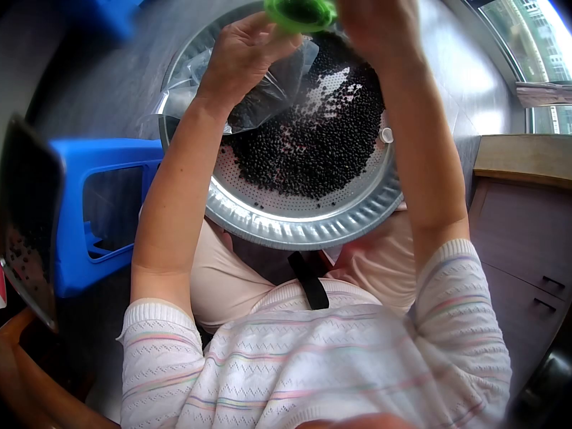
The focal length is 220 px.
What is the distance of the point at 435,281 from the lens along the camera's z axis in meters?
0.176

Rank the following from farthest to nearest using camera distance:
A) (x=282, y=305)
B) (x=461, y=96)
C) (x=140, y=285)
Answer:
1. (x=461, y=96)
2. (x=282, y=305)
3. (x=140, y=285)

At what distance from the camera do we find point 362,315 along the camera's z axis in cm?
23.5

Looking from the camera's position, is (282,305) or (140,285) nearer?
(140,285)

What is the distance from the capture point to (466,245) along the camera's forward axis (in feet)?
0.557

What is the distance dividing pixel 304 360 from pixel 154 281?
172 mm

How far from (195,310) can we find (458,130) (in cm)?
128.6

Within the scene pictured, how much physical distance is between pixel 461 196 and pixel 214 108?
26.8 centimetres

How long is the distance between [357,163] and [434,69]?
90.3 centimetres

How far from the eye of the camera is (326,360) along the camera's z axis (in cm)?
16.9

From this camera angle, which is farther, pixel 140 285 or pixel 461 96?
pixel 461 96

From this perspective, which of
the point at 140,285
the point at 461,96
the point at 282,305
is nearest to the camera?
the point at 140,285

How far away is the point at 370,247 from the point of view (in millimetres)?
427

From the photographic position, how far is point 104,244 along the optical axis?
0.634 metres

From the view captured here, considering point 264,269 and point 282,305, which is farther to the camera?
point 264,269

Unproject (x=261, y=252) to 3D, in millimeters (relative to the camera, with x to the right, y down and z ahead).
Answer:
(-87, 132, 765)

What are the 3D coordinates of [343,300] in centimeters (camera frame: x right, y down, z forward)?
(9.9, 14.6, 34.8)

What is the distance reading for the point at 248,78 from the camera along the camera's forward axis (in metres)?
0.171

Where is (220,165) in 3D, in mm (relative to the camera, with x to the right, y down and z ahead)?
(-118, -88, 379)

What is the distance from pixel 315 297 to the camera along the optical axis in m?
0.343

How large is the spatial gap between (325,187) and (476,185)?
1.095m

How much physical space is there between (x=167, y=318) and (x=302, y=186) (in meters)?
0.317

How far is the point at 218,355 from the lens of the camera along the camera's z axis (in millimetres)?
185
